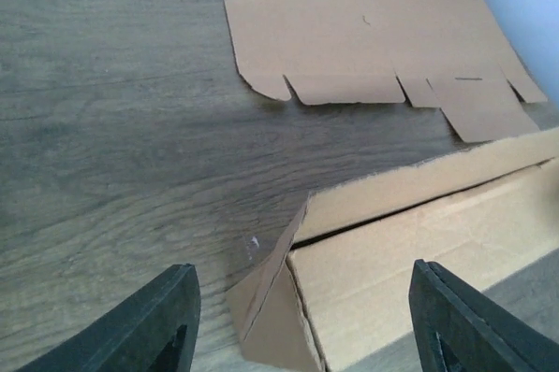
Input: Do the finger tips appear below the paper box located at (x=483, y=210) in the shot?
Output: yes
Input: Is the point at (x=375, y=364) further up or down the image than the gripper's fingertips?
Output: down
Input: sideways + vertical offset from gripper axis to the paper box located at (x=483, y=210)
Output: 12.0cm right, 6.8cm down
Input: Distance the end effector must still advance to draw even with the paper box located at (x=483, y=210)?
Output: 13.3cm
